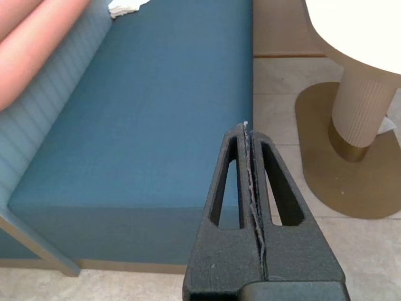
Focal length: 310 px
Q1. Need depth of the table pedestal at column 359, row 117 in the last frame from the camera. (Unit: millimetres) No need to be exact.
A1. 987 millimetres.

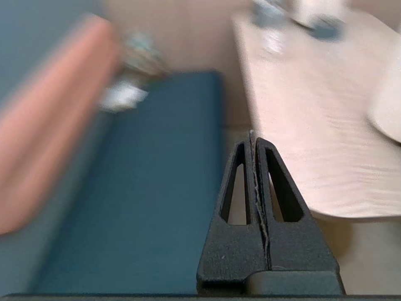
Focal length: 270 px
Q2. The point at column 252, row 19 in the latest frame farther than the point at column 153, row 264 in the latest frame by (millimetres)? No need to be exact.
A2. 492 millimetres.

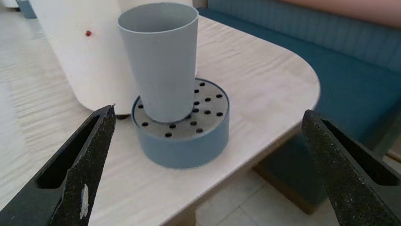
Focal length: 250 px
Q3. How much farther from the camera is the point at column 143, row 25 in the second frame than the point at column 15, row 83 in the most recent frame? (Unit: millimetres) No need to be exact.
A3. 868 millimetres.

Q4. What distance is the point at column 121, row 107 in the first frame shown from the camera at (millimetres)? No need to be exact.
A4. 775 millimetres.

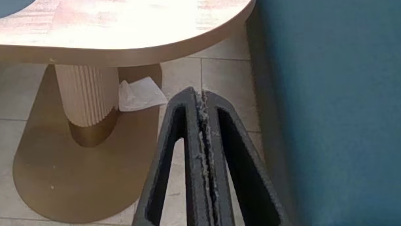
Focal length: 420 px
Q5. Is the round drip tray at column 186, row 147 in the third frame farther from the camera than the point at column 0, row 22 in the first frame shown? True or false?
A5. False.

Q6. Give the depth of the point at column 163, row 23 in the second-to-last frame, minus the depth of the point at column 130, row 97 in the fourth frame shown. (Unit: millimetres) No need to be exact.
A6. -957 millimetres.

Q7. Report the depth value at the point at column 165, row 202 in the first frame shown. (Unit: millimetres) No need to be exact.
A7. 592 millimetres.

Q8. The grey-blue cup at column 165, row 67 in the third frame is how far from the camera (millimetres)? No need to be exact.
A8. 237 millimetres.

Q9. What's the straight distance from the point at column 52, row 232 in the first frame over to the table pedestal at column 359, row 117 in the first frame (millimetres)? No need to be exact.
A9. 939 millimetres.

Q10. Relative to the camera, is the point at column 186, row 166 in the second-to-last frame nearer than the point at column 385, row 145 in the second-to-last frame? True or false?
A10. True.

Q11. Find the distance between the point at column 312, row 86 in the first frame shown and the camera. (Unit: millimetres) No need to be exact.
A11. 1416 millimetres.

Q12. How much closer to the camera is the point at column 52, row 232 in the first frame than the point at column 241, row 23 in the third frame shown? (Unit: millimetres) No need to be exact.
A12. 605 millimetres.

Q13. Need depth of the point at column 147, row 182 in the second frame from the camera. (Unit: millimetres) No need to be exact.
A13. 917 millimetres.

